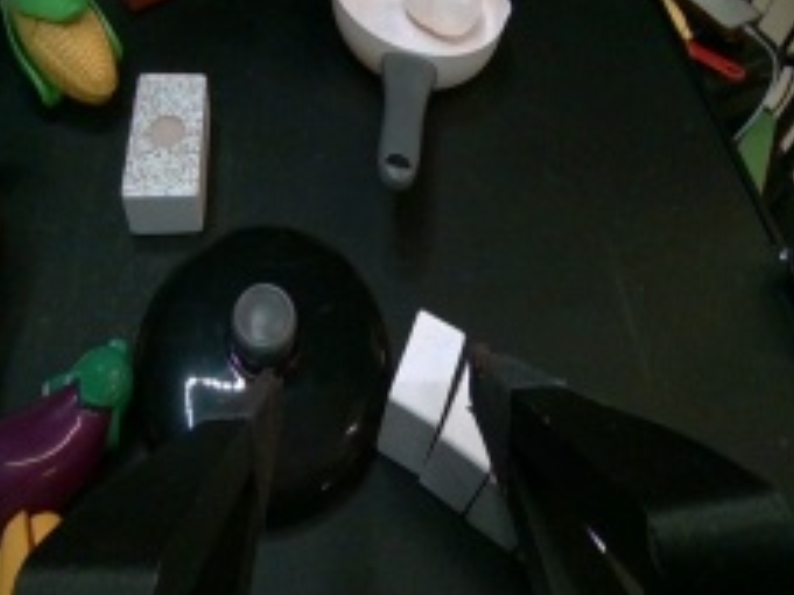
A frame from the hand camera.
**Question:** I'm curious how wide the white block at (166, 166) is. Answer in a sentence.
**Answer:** The physical width of the white block at (166, 166) comes out to 0.039 m.

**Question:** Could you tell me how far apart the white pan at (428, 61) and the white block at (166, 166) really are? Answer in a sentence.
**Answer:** The distance separating the white pan at (428, 61) and the white block at (166, 166) is roughly 0.159 m.

